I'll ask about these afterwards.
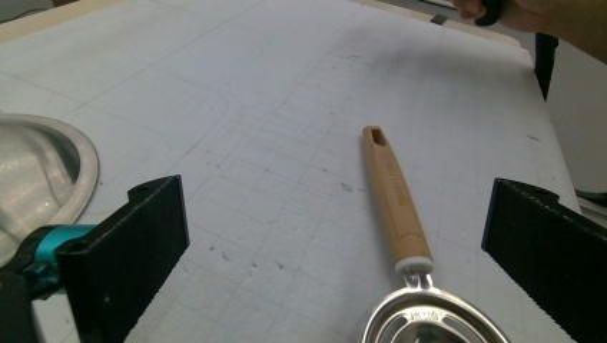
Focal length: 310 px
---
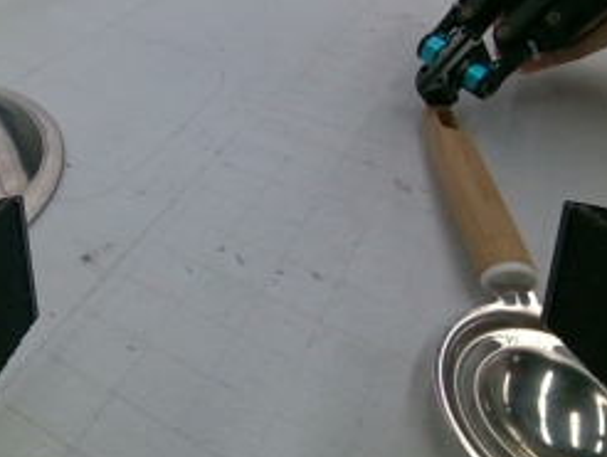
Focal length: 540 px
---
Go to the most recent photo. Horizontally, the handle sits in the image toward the right.
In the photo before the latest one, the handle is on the right.
